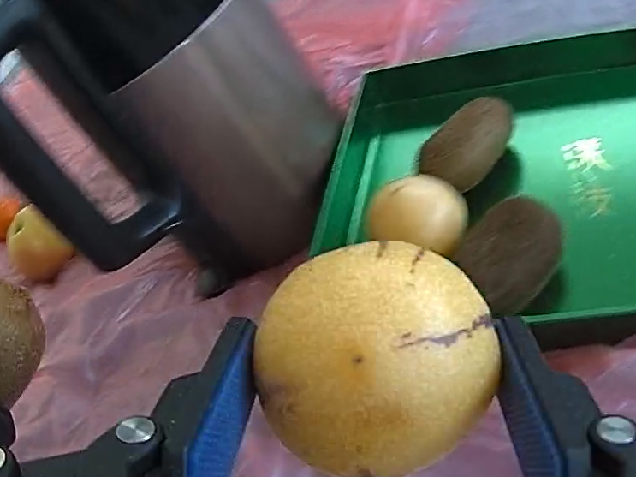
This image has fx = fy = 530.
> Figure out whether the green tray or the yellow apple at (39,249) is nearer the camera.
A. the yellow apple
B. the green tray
B
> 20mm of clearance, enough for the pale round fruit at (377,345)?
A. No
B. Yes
A
